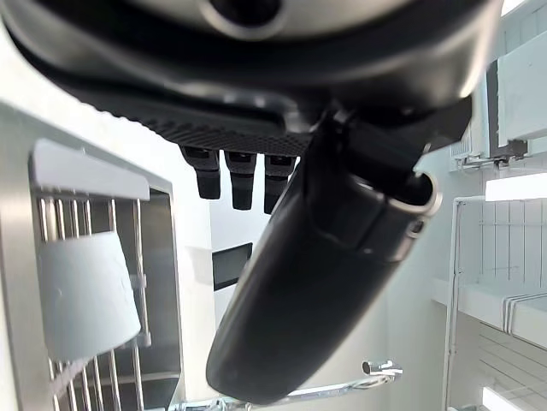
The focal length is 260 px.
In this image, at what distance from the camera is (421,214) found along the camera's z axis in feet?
0.19

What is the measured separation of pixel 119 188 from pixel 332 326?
0.36 metres

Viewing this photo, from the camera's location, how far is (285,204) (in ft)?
0.21

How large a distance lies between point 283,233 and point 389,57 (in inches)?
1.61

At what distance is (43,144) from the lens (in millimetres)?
218

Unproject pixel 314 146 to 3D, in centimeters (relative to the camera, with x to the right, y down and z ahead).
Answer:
(0.7, -1.6, 6.0)

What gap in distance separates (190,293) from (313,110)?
70.6 cm

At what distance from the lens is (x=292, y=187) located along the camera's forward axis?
6.4cm

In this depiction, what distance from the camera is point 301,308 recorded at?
70mm

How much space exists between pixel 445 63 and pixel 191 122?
0.171 feet

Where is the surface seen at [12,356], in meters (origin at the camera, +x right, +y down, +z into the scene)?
(-0.183, 0.094, 0.170)

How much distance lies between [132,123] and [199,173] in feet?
1.17

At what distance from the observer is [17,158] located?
0.19 m

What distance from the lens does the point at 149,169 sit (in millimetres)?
474

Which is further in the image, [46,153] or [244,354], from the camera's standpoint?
[46,153]

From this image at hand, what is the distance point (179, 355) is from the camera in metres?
0.56

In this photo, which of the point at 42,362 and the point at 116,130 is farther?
the point at 116,130

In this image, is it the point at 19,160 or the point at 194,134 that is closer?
the point at 194,134

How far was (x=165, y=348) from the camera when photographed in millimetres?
561

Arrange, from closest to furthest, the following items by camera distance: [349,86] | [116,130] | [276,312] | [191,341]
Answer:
[349,86] → [276,312] → [116,130] → [191,341]

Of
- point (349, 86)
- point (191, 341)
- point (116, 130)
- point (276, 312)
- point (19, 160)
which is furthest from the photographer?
point (191, 341)

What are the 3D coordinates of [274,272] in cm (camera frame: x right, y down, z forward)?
(-0.3, 1.4, 6.7)

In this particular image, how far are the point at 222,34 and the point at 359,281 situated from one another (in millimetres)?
58
